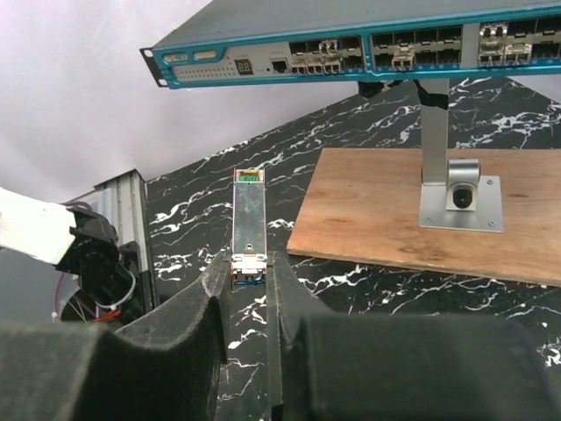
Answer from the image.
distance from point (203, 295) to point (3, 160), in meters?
0.775 meters

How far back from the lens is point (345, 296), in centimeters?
9.4 centimeters

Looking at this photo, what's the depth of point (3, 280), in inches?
26.1 inches

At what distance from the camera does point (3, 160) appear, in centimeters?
68.5 centimeters

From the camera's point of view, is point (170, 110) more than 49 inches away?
No

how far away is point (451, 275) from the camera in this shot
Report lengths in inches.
18.2 inches

